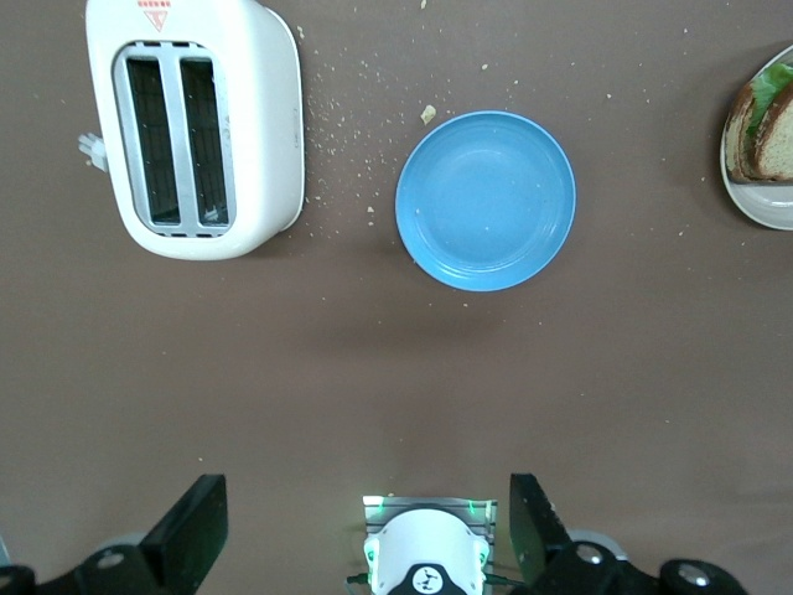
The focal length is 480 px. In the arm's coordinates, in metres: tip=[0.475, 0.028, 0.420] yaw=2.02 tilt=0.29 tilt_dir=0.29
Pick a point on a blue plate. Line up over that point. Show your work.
Blue plate: at (486, 198)
Spot straight below the gripper: (408, 223)
Gap right in the image ≈ 0.089 m
Gap up in the image ≈ 0.025 m
Image right, in the arm's axes = (cos(yaw), sin(yaw)) = (cos(2.02), sin(2.02)) = (-0.434, 0.901)
Image up, in the arm's axes = (-sin(yaw), cos(yaw)) = (-0.901, -0.434)
Move = gap right × image right + gap up × image up = 0.089 × (-0.434, 0.901) + 0.025 × (-0.901, -0.434) = (-0.061, 0.069) m
Target = tip + move = (0.475, 0.028) + (-0.061, 0.069) = (0.414, 0.097) m
Length of the move = √((-0.061)² + 0.069²) = 0.092 m
Lined up to begin with (within 0.02 m)? 0.092 ≥ 0.02, so no
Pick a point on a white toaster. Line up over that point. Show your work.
White toaster: at (196, 122)
Spot straight below the gripper: (408, 223)
Gap right in the image ≈ -0.172 m
Gap up in the image ≈ 0.114 m
Image right, in the arm's axes = (cos(yaw), sin(yaw)) = (cos(2.02), sin(2.02)) = (-0.434, 0.901)
Image up, in the arm's axes = (-sin(yaw), cos(yaw)) = (-0.901, -0.434)
Move = gap right × image right + gap up × image up = -0.172 × (-0.434, 0.901) + 0.114 × (-0.901, -0.434) = (-0.028, -0.204) m
Target = tip + move = (0.475, 0.028) + (-0.028, -0.204) = (0.447, -0.176) m
Length of the move = √((-0.028)² + (-0.204)²) = 0.206 m
Lined up to begin with (within 0.02 m)? 0.206 ≥ 0.02, so no
